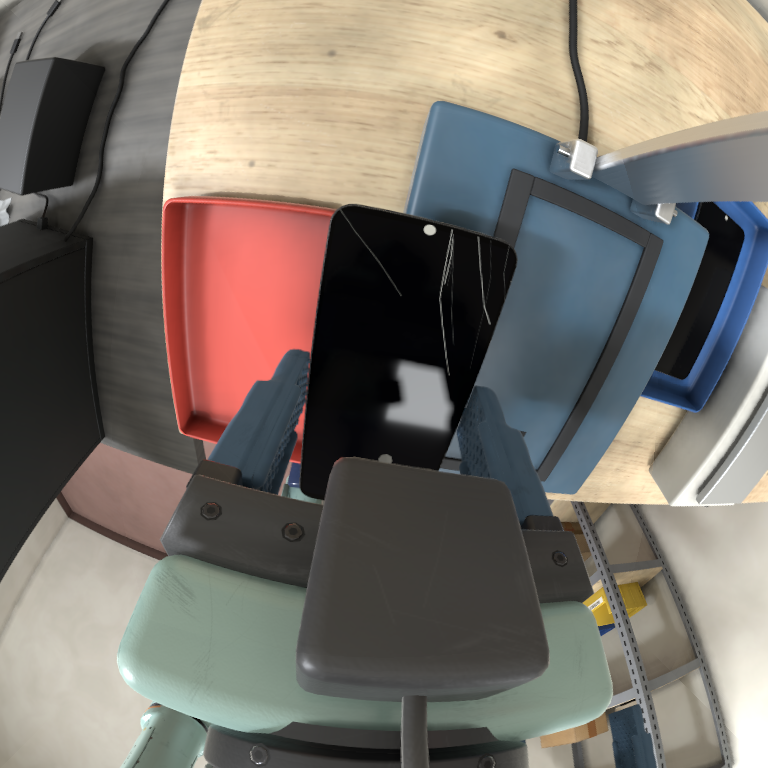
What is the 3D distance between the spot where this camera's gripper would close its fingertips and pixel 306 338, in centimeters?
11.6

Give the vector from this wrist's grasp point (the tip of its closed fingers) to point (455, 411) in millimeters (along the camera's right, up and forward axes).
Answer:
(32, -8, 1)

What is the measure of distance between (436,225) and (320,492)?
0.502 feet

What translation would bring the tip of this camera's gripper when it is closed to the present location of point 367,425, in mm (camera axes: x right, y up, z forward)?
(-10, -15, 8)

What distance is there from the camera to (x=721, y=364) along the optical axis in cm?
21.9

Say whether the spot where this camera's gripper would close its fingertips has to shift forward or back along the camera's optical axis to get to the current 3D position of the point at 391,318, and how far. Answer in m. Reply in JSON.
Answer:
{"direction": "back", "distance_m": 0.021}

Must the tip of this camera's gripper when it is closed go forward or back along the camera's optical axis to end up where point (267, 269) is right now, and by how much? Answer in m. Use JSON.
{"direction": "forward", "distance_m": 0.066}

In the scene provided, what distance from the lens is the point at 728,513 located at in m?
0.783

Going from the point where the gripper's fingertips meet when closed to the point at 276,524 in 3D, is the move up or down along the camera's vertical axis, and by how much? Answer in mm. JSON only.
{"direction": "down", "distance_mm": 24}

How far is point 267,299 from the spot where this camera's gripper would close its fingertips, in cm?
13.2

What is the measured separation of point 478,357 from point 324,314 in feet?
0.220

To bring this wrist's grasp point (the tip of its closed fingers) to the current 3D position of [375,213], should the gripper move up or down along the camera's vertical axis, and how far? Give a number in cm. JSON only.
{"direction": "up", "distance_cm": 6.6}

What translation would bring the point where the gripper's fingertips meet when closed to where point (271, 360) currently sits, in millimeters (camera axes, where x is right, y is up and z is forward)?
(-89, 23, 103)

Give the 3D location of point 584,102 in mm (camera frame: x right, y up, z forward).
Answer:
(130, 183, 147)

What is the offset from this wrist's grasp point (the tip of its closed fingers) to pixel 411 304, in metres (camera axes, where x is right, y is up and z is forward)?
(0.009, 0.036, -0.024)

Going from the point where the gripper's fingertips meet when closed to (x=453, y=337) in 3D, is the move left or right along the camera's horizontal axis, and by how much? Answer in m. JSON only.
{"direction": "right", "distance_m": 0.027}

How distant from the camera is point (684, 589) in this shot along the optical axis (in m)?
0.859

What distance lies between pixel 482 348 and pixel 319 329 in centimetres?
6.9

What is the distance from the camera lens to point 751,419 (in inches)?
7.91

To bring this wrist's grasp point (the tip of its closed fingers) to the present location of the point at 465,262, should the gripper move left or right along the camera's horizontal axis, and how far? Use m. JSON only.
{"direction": "right", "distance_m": 0.029}
